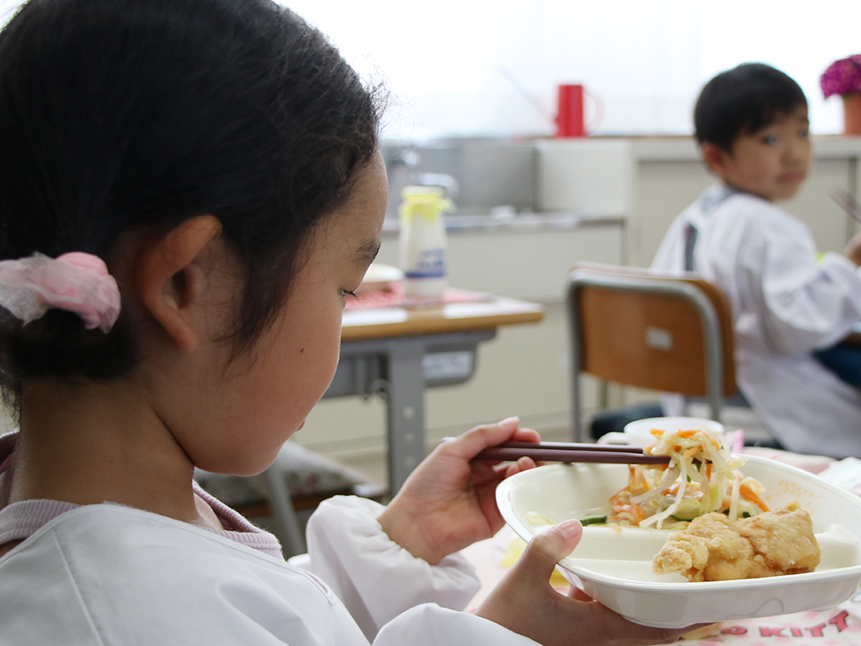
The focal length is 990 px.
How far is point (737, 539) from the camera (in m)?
0.652
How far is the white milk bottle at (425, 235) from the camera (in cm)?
231.8
